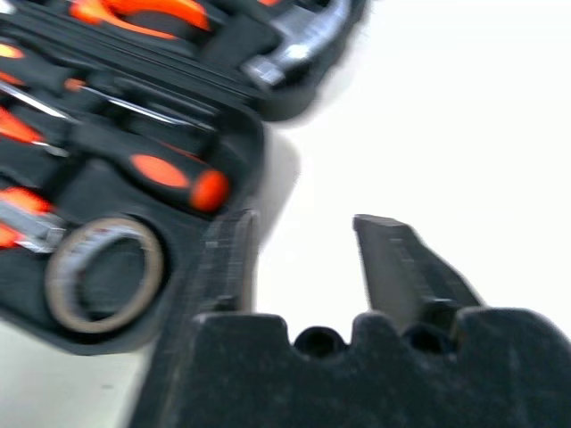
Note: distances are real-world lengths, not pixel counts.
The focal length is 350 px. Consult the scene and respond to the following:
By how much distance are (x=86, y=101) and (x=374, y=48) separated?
0.177 meters

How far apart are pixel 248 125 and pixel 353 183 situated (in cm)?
6.2

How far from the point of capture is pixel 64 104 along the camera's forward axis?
0.207 metres

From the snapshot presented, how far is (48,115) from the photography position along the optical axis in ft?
0.675

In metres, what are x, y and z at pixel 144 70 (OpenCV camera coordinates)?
(-0.077, -0.080, 0.206)

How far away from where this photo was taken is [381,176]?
187 mm

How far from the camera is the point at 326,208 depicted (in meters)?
0.181

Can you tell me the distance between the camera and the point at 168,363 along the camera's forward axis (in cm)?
6.4

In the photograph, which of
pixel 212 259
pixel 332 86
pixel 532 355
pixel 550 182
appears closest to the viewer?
pixel 532 355

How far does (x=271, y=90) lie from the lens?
19.9 cm

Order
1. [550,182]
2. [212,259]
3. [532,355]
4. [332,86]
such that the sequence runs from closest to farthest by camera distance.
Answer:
[532,355]
[212,259]
[550,182]
[332,86]

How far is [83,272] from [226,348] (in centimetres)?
13.7

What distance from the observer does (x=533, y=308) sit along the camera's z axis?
0.152 metres

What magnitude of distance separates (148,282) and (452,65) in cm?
21.0

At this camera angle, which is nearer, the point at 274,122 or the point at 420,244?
the point at 420,244

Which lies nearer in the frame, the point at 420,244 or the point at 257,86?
the point at 420,244

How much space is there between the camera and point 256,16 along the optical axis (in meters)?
0.222

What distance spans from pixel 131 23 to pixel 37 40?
2.35 inches

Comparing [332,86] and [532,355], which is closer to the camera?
[532,355]

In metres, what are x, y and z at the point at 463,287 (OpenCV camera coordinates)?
(0.036, 0.015, 0.070)

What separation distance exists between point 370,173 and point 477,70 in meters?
0.098

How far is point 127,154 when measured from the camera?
0.603 feet

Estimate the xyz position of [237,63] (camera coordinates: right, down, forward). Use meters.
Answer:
(-0.024, -0.085, 0.208)
